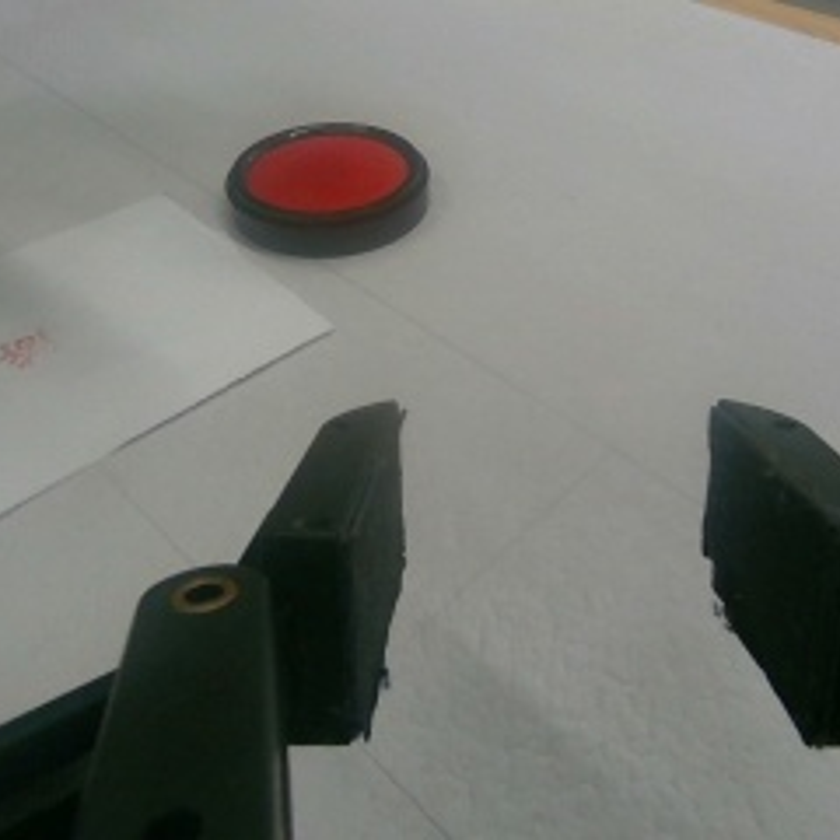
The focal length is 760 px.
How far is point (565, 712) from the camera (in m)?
0.15
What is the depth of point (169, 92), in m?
0.33
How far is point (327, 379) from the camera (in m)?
0.21
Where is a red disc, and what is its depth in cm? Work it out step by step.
Position in the image: (327, 173)
Opposite edges: (246, 173), (407, 173)
Apparent size = 407 - 246 = 161 px
Real size ≈ 5.5 cm
Distance from the camera = focal length · real size / apparent size = 760 · 5.5 / 161 = 26.0 cm
